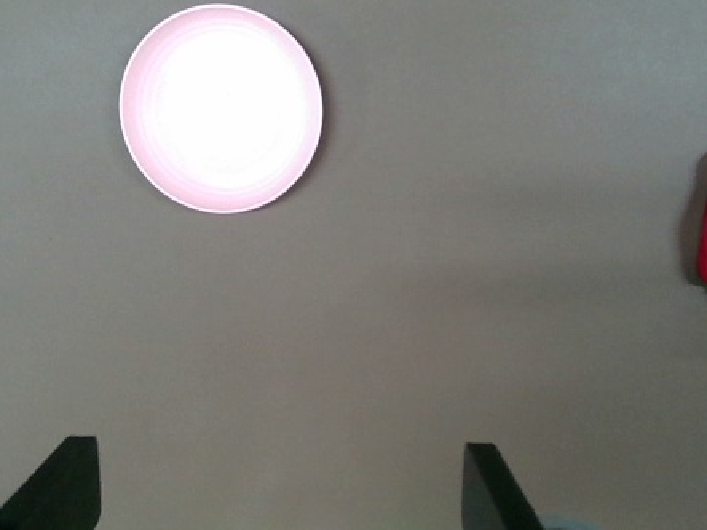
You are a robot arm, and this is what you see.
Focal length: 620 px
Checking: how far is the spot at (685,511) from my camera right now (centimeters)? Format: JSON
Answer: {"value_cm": 71.6}
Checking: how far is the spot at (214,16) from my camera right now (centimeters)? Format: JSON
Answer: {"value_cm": 57.1}
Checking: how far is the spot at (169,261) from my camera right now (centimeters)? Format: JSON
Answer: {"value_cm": 64.7}
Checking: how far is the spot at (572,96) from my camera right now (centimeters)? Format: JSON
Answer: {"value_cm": 60.7}
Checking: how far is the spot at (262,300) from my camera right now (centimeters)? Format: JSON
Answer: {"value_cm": 65.7}
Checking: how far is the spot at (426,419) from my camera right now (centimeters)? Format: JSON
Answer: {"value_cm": 69.0}
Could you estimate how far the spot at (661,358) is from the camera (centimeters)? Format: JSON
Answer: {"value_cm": 67.2}
